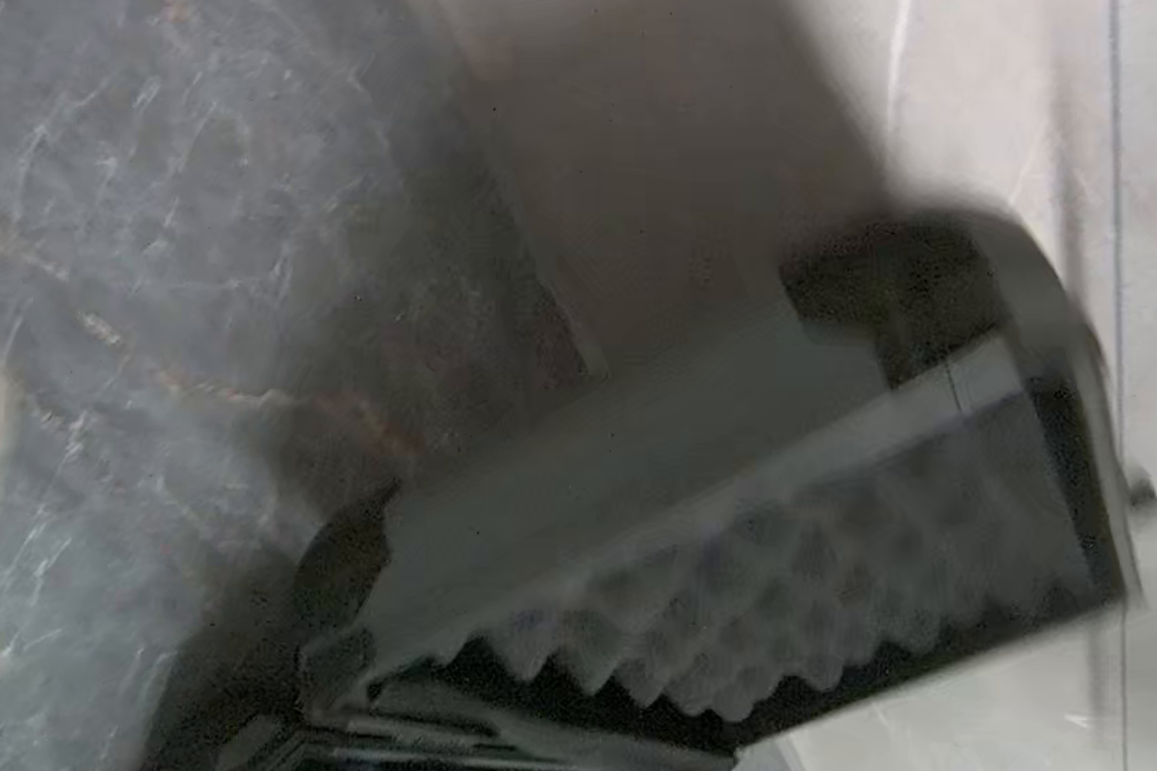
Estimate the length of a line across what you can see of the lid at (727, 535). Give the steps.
Physical size ≈ 21.9 cm
Edge pixels: (319, 723), (1101, 364)
Size in the image = √((1101 − 319)² + (723 − 364)²) = 860 px
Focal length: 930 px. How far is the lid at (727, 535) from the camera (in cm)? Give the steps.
Distance = focal length × physical size / size in the image = 930 × 21.9 / 860 = 23.7 cm
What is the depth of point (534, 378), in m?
0.43
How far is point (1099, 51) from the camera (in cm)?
28.6
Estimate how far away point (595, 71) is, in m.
0.38
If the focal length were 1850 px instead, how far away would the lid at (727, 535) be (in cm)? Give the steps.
Distance = focal length × physical size / size in the image = 1850 × 21.9 / 860 = 47.1 cm
